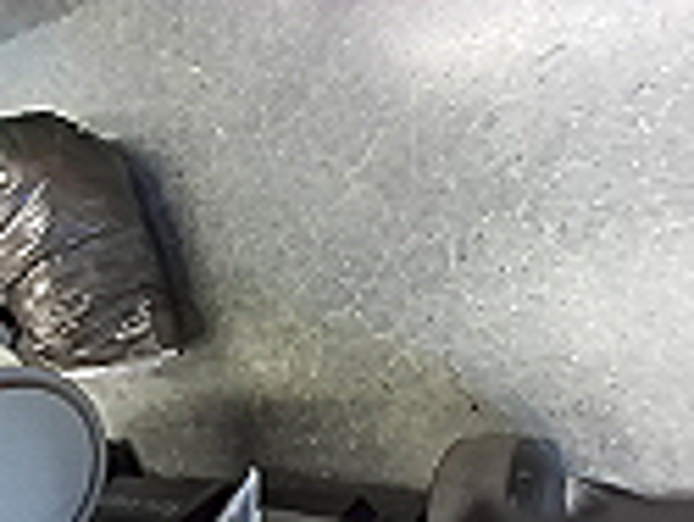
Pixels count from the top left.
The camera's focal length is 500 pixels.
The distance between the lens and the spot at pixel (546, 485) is 34.2 cm.
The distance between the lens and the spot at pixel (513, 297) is 39.9 cm.
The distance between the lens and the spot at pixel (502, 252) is 39.9 cm.
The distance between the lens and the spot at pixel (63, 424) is 34.7 cm.
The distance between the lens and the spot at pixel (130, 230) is 53.2 cm.
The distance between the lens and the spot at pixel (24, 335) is 55.2 cm.
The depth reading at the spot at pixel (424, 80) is 41.5 cm.
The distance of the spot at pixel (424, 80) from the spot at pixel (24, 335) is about 50.0 cm.
